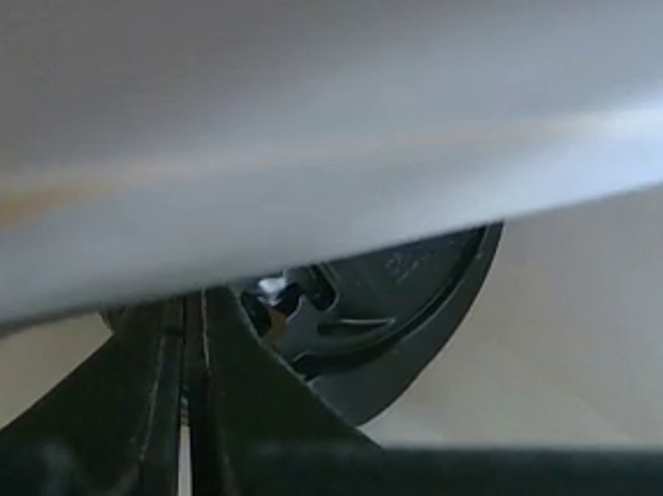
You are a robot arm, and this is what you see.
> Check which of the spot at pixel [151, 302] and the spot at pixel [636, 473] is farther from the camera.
spot at pixel [151, 302]
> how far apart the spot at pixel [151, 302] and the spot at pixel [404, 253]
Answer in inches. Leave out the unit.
2.9
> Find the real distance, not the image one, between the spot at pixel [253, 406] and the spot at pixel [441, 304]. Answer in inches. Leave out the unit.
4.2
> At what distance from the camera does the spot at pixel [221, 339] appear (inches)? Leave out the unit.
4.1
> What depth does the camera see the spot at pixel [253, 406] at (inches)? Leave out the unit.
3.4
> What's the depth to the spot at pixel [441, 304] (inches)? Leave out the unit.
7.5
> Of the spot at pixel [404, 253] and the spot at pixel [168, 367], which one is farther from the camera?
spot at pixel [404, 253]
